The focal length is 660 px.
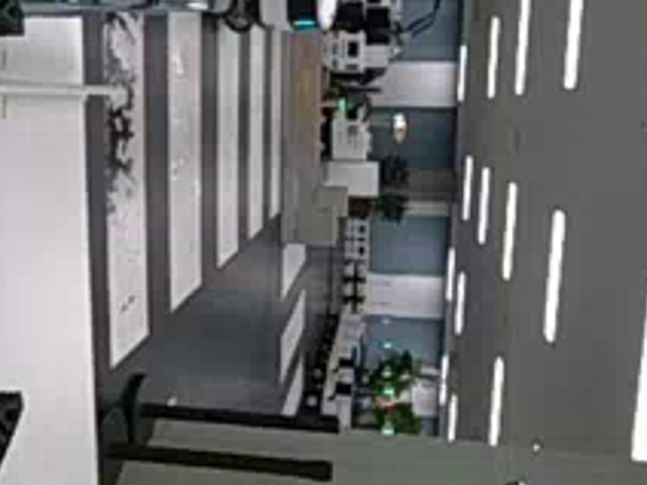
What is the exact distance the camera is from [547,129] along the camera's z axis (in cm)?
698.6

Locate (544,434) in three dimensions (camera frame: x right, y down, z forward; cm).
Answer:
(208.9, 183.3, 660.9)

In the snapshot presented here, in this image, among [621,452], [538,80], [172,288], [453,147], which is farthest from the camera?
[453,147]

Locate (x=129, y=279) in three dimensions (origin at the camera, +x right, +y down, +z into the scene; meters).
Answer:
(-0.817, 0.154, 2.727)

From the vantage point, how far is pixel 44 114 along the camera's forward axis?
0.552 metres

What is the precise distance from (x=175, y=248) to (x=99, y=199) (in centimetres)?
96.1

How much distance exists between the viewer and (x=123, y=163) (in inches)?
102.30

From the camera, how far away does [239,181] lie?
474.0cm

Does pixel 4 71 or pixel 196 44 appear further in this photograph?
pixel 196 44

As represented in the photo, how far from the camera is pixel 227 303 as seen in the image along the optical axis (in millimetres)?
4526

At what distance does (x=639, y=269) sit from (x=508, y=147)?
4.852 metres

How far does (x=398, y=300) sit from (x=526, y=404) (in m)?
5.912

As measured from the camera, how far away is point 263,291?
5940mm

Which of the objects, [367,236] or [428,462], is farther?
[367,236]

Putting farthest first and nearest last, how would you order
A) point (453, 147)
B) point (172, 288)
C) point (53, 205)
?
point (453, 147) > point (172, 288) > point (53, 205)

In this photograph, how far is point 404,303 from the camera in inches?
520.45

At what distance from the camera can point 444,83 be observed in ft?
40.426

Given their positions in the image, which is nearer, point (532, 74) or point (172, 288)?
point (172, 288)

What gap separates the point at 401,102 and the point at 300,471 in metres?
10.874

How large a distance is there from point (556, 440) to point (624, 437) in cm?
160.4

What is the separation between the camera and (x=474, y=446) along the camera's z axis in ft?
10.164

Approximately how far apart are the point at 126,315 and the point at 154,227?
0.467m

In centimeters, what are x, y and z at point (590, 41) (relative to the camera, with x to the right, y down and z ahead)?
(223.6, -170.8, 572.2)
